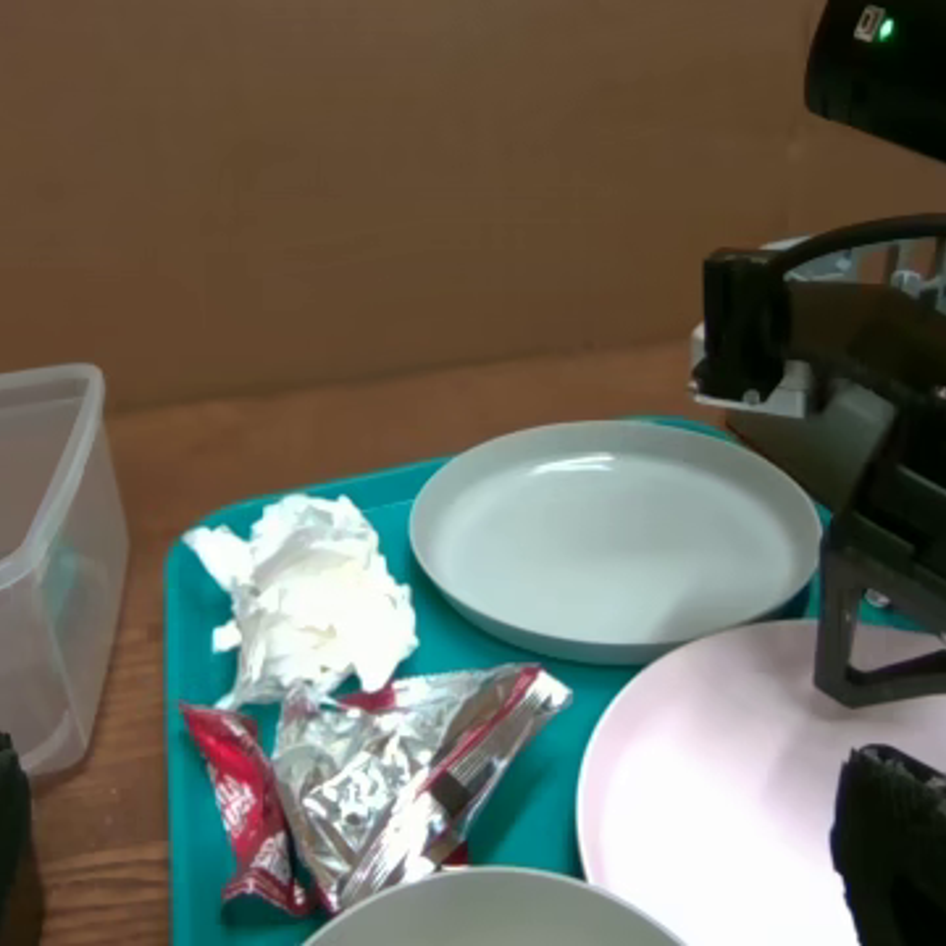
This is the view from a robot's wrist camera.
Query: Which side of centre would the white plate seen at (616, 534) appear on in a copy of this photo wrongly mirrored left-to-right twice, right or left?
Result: Right
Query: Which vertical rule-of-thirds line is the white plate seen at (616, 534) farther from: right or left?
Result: Left
